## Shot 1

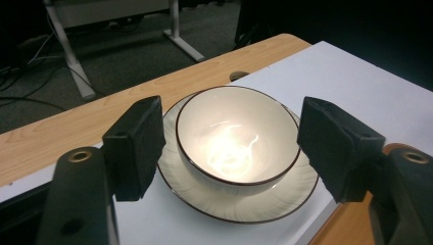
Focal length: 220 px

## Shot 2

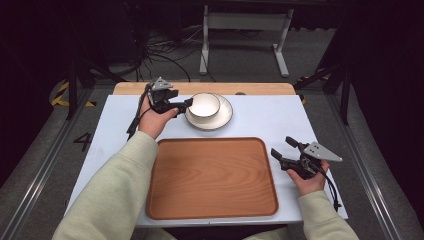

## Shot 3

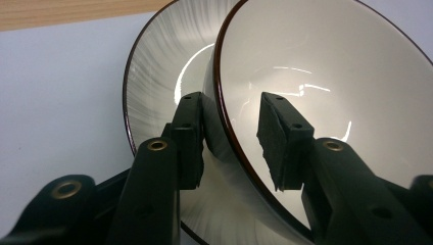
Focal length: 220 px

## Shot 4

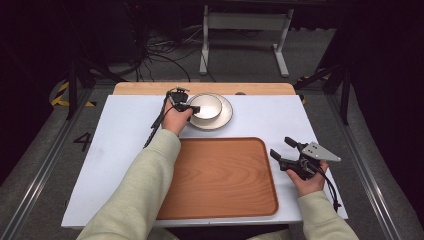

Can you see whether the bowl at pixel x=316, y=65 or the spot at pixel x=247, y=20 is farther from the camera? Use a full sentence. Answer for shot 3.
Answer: In terms of distance to the camera, between the bowl at pixel x=316, y=65 and the spot at pixel x=247, y=20 the larger belongs to the bowl at pixel x=316, y=65.
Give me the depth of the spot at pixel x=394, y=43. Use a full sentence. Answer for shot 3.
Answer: Along the camera's viewing axis, the spot at pixel x=394, y=43 is 14.0 cm out.
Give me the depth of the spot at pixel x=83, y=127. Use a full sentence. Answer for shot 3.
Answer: Along the camera's viewing axis, the spot at pixel x=83, y=127 is 12.2 cm out.
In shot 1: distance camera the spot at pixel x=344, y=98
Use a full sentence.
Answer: The distance between the lens and the spot at pixel x=344, y=98 is 37.2 cm.
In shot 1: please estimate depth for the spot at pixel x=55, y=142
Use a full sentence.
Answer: The spot at pixel x=55, y=142 is at a depth of 28.4 cm.
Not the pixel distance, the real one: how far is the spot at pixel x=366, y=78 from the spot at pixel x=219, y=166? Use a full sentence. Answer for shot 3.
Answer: In the real scene, the spot at pixel x=366, y=78 and the spot at pixel x=219, y=166 are separated by 13.4 cm, point to point.
